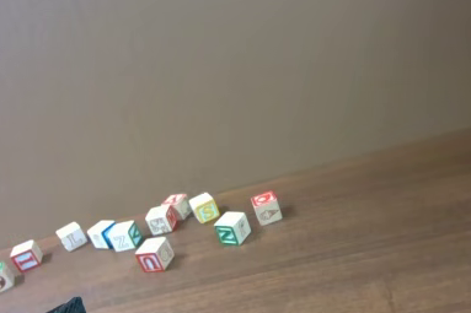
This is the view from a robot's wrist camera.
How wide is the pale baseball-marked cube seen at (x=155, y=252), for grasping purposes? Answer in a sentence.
The pale baseball-marked cube seen at (x=155, y=252) has a width of 4.0 centimetres.
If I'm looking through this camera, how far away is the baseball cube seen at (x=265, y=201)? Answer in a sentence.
The camera sees the baseball cube seen at (x=265, y=201) at a depth of 50.1 centimetres.
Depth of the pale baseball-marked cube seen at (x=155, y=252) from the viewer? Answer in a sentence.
The pale baseball-marked cube seen at (x=155, y=252) sits 46.8 centimetres from the camera.
